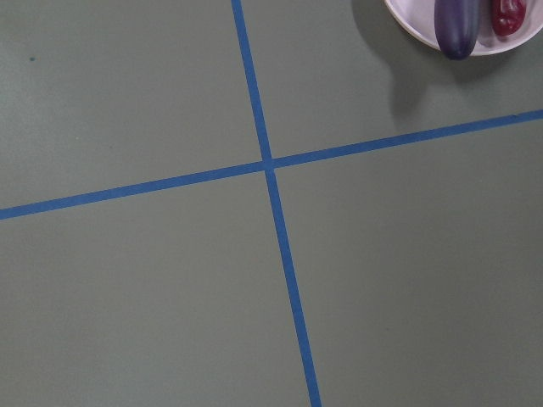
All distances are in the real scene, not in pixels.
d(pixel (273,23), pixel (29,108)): 26.6 centimetres
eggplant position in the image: (456,25)
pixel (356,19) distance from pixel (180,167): 24.5 centimetres
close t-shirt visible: Nope
